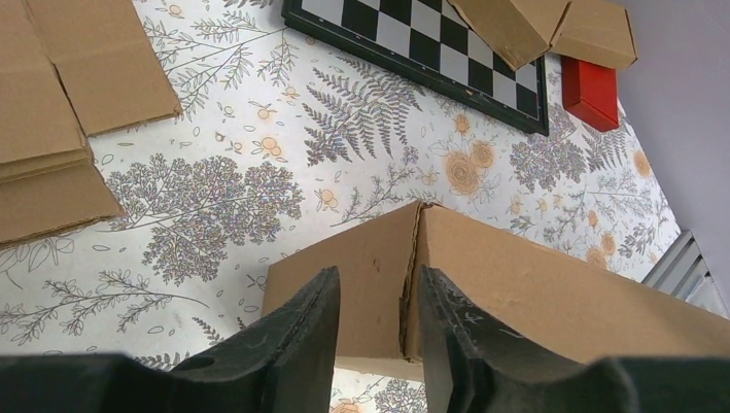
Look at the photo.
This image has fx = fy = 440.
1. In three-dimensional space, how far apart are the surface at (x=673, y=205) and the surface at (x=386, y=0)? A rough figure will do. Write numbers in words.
five hundred fifty-one millimetres
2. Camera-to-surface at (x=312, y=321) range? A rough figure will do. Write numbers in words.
ninety-four millimetres
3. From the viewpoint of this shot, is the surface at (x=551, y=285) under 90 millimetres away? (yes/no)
no
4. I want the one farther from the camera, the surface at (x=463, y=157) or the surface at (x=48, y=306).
the surface at (x=463, y=157)
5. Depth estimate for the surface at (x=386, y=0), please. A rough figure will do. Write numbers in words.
four hundred eighteen millimetres
